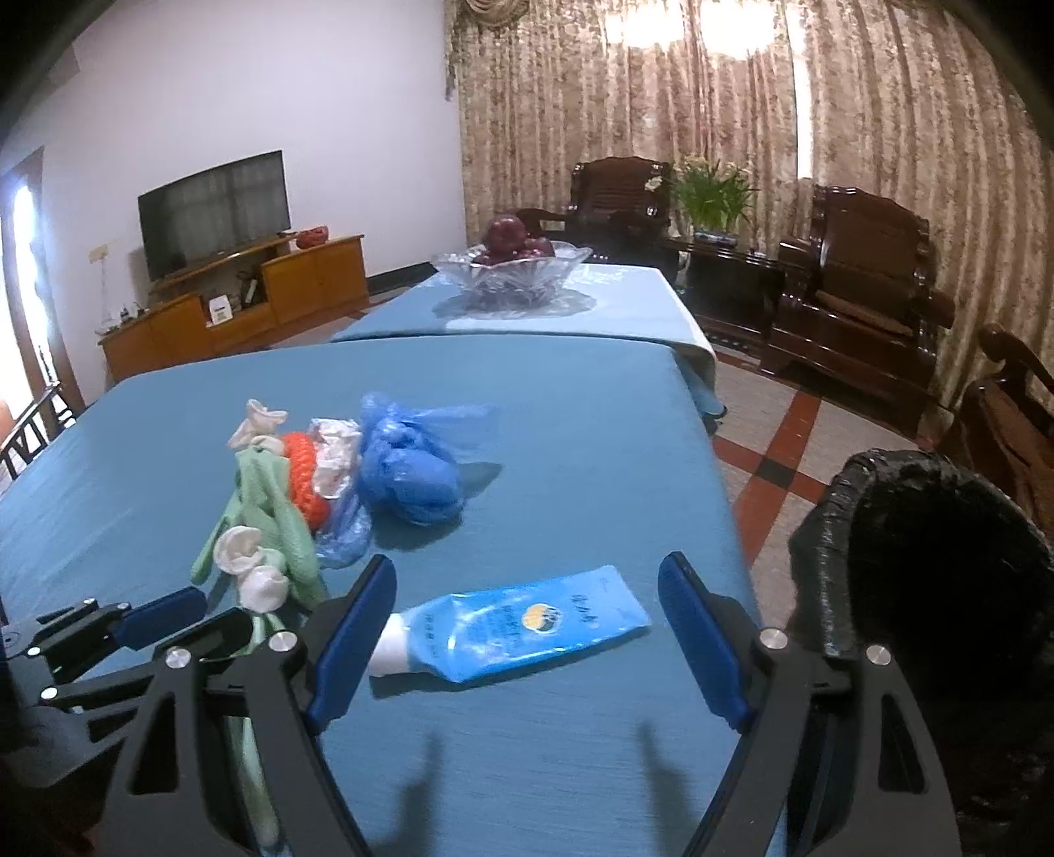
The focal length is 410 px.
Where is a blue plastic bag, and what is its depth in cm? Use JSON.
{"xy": [408, 468], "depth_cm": 22.1}
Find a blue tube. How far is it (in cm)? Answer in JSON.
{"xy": [455, 638], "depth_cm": 16.8}
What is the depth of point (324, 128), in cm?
214.6
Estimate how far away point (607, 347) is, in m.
0.475
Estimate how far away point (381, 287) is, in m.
3.225
